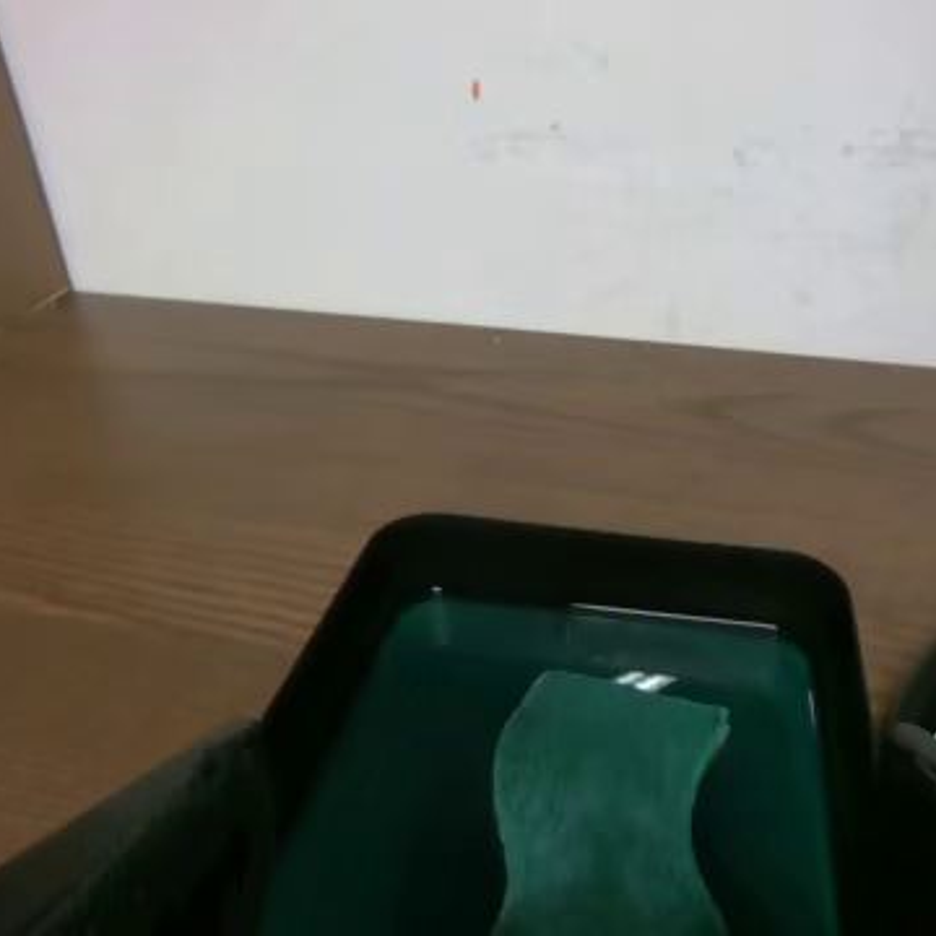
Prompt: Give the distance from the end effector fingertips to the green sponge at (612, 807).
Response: about 165 millimetres

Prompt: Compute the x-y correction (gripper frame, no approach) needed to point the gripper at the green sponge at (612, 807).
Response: 11 millimetres right and 125 millimetres down

